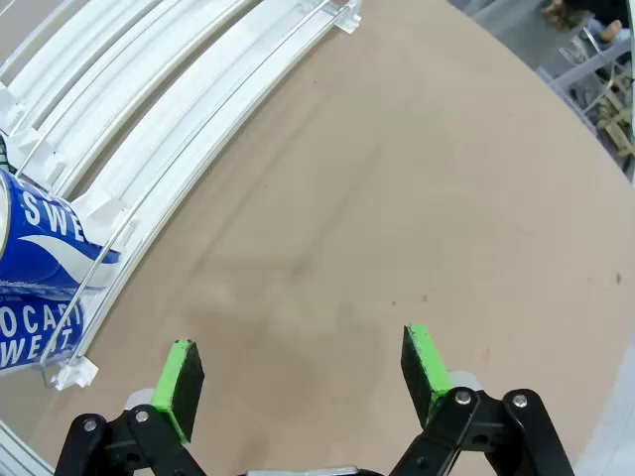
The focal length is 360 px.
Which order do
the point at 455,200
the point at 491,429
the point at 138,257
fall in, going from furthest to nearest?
the point at 455,200
the point at 138,257
the point at 491,429

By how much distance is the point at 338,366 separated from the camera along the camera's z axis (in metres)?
0.249

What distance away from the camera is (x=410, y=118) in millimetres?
286

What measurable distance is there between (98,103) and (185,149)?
88mm

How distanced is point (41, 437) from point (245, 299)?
21.2 centimetres

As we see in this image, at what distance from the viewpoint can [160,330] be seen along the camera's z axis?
22.8 centimetres

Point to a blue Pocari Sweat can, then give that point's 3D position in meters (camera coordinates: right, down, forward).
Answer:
(40, 269), at (-0.121, 0.010, 0.124)

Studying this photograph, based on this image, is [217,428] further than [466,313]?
No

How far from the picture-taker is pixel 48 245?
12.5 cm

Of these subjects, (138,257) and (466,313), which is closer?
(138,257)

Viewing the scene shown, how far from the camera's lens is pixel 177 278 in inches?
9.26

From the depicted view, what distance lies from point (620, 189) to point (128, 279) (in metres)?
0.543

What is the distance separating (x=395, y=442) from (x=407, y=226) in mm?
170

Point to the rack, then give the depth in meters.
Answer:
(179, 89), 0.244 meters

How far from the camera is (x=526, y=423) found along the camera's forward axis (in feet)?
0.284

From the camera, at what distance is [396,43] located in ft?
0.969

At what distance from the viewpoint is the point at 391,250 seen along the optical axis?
26.7 cm

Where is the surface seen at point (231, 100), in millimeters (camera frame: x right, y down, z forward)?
(-65, -109, 252)

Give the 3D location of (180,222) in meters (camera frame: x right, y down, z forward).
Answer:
(-0.097, -0.016, 0.240)
